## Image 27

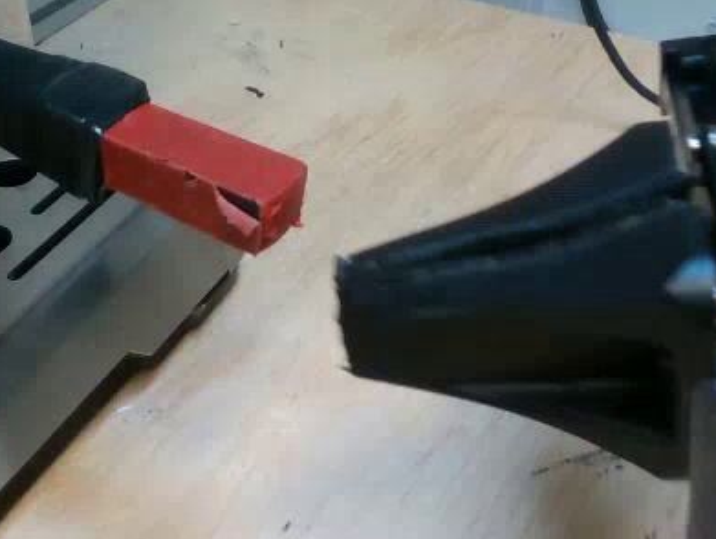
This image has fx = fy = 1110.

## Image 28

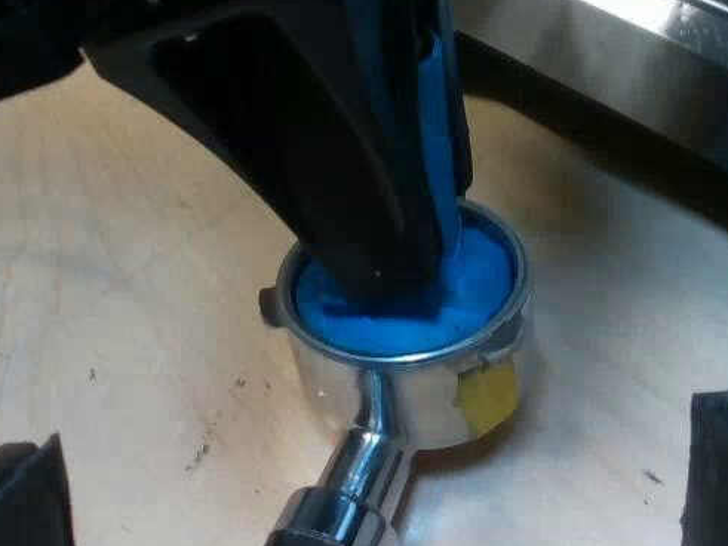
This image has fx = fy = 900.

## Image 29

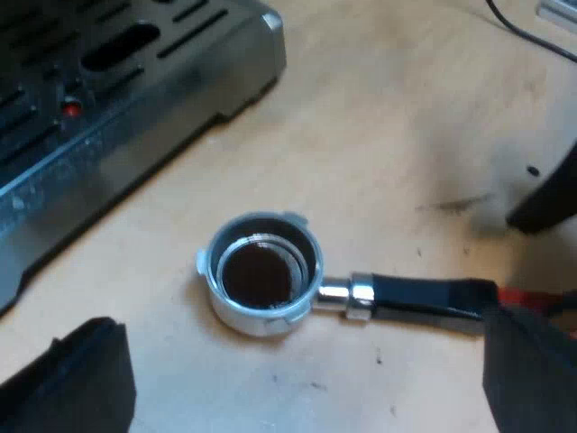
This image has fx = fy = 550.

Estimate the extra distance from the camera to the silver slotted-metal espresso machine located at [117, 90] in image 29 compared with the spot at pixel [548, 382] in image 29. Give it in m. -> My estimate is 0.205 m.
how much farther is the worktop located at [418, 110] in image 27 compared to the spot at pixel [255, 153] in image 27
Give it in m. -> The worktop located at [418, 110] in image 27 sits 0.304 m further back.
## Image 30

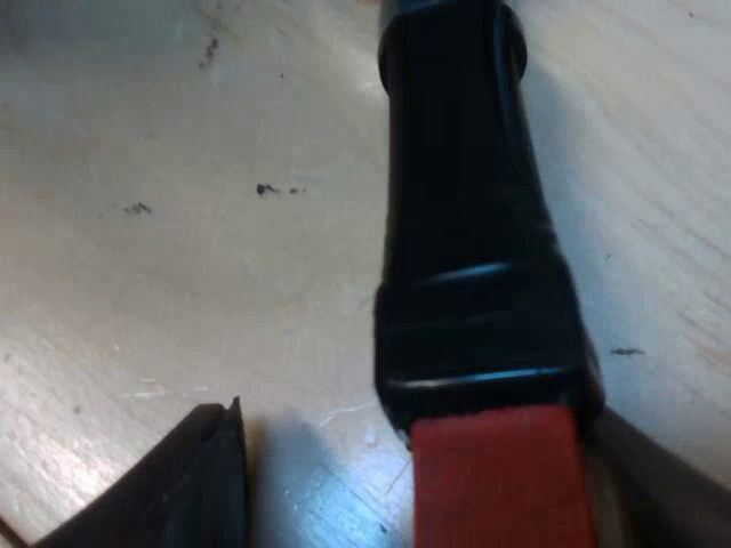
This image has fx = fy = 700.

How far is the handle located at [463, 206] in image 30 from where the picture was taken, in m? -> Somewhere near 0.103 m.
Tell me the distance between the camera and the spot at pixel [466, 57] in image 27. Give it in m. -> I'd say 0.612 m.
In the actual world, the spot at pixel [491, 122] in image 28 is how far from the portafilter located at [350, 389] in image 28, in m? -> It's about 0.137 m.
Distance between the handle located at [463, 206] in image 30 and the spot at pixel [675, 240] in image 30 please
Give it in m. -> The distance is about 0.058 m.
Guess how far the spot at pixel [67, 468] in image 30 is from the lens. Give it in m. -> Looks like 0.132 m.
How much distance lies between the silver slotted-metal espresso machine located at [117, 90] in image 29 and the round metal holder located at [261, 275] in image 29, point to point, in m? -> Roughly 0.128 m in a straight line.
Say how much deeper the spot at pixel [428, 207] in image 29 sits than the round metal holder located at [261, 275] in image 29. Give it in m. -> It's 0.080 m deeper.
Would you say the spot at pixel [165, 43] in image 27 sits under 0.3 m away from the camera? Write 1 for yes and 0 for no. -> 0
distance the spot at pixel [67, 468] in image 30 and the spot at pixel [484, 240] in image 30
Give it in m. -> Close to 0.090 m.
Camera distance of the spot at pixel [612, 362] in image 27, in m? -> 0.220 m, roughly.
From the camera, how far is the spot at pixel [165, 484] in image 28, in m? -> 0.221 m or so.
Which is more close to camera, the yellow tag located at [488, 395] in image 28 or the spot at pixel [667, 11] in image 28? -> It looks like the yellow tag located at [488, 395] in image 28 is nearer.
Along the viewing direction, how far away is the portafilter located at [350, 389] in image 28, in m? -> 0.199 m or so.
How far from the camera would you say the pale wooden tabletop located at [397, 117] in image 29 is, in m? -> Its depth is about 0.411 m.
